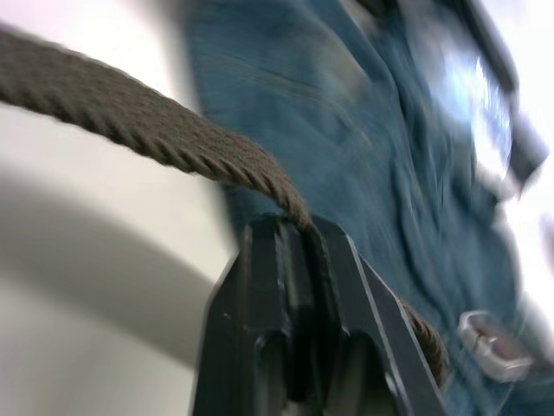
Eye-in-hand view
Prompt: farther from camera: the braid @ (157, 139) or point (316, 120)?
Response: point (316, 120)

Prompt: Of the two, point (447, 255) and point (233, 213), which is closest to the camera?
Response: point (233, 213)

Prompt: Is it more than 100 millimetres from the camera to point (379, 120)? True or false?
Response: True

